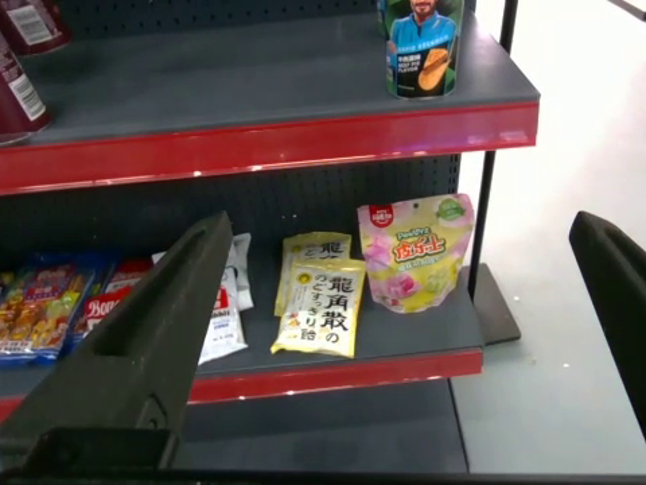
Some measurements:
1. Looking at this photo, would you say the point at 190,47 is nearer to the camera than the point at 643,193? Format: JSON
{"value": true}
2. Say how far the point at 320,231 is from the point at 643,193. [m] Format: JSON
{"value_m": 1.504}
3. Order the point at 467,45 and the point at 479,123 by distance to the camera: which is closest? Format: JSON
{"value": "point at 479,123"}
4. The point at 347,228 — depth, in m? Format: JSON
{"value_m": 0.890}
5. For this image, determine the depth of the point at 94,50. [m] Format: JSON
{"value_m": 0.613}
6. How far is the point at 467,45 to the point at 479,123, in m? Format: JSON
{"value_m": 0.141}
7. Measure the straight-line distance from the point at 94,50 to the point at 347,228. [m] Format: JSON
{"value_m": 0.498}
